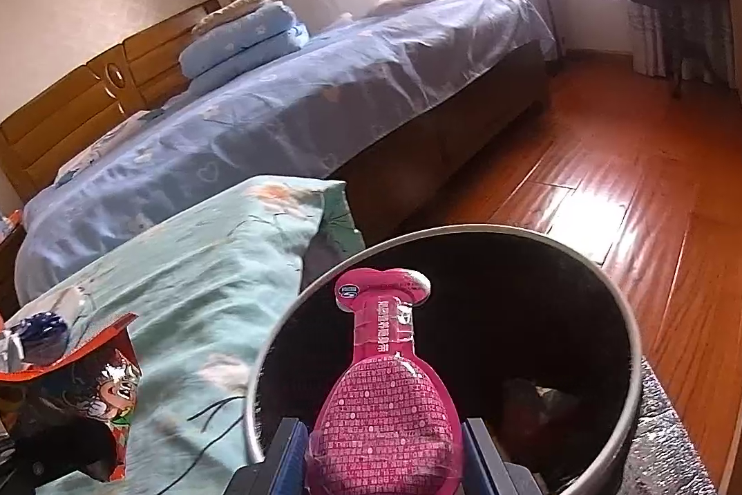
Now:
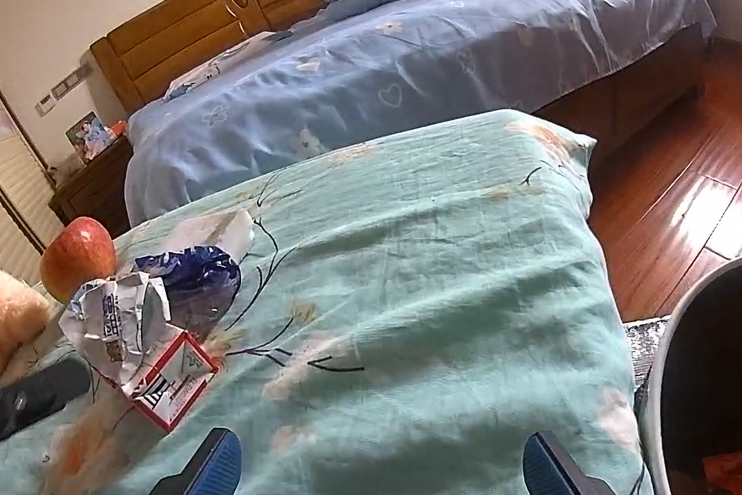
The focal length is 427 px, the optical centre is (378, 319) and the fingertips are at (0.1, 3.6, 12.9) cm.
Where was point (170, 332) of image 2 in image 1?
[25, 366]
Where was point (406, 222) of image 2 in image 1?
[157, 278]
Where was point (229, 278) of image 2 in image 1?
[61, 332]
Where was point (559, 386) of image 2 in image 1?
[187, 356]
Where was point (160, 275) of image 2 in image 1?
[18, 333]
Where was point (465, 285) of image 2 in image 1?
[166, 310]
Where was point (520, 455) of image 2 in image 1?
[159, 396]
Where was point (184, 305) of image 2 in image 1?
[35, 352]
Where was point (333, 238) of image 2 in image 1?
[120, 296]
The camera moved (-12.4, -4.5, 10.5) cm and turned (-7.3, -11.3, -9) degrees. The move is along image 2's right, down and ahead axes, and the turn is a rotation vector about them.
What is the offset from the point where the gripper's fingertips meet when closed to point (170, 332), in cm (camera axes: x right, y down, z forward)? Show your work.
Match in image 1: (25, 366)
Lens distortion: large, but it mostly cancels out here
Corrected for the turn = (25, 366) rotated by (7.3, 11.3, 9) degrees = (149, 266)
Shift in y = 266 − 332 = -66 px
Pixels from centre = 266 − 319 = -53 px
Depth = (focal length × move down − pixels from centre × move ahead) ÷ shift = (427 × (-4.5) − (-53) × 10.5) ÷ (-66) = (-1921.5 − (-556.5)) ÷ (-66) = -1365 ÷ (-66) = 20.7 cm
Right of the camera ≈ -11.0 cm
Down from the camera ≈ 0.6 cm
From the fingertips = (right, down, depth) − fingertips = (-11.0, 0.6, 20.7) − (0.1, 3.6, 12.9) = (-11.1, -3.0, 7.8) cm
Between the fingers? no
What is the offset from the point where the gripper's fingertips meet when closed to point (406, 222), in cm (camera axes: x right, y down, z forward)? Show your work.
Match in image 1: (157, 278)
Lens distortion: too large to triangulate
Depth by eye ≈ 23.7 cm
Right of the camera = (x − centre x) × depth ÷ focal length = (406 − 378) × 23.7 ÷ 427 = 1.6 cm
Down from the camera = (y − centre y) × depth ÷ focal length = (222 − 319) × 23.7 ÷ 427 = -5.4 cm
From the fingertips = (right, down, depth) − fingertips = (1.6, -5.4, 23.7) − (0.1, 3.6, 12.9) = (1.5, -9.0, 10.8) cm
Between the fingers? no
